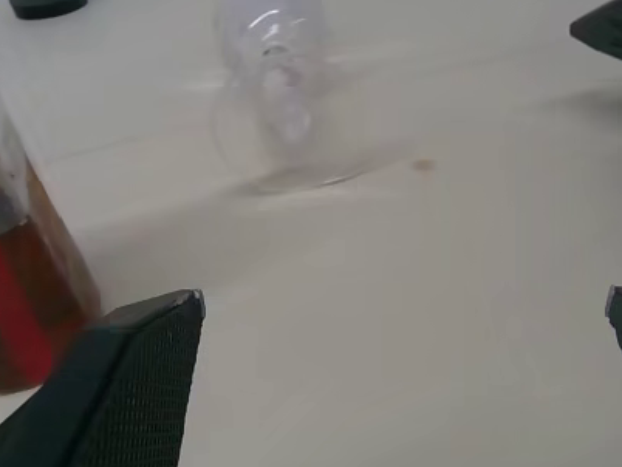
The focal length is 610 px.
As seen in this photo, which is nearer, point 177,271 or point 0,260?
point 0,260

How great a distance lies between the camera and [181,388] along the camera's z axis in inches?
3.61

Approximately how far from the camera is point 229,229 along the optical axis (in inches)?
10.94

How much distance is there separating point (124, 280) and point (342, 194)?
0.340 feet

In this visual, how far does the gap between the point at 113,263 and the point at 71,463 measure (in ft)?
0.716

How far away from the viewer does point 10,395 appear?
22.0cm

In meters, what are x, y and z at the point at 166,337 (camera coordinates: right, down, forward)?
(-0.020, 0.015, 0.086)

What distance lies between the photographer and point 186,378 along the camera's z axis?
9.5cm

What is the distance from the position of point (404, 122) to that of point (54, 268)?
0.196 metres

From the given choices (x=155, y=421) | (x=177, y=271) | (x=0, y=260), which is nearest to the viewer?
(x=155, y=421)

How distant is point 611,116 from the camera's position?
0.306 m

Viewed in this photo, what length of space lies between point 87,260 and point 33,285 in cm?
7.2

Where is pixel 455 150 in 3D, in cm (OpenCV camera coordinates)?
(7.2, -4.1, 30.2)

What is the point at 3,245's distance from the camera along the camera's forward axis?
0.191 m

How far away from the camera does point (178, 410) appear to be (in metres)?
0.089

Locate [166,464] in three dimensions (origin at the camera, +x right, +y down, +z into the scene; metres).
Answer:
(-0.019, 0.031, 0.083)

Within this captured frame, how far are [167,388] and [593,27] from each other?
27.4 centimetres

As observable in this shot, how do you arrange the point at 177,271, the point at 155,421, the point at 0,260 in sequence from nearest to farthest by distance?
the point at 155,421, the point at 0,260, the point at 177,271

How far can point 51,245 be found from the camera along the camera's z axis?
20.8 centimetres

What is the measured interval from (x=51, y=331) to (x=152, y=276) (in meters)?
0.054

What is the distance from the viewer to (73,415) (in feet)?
0.209
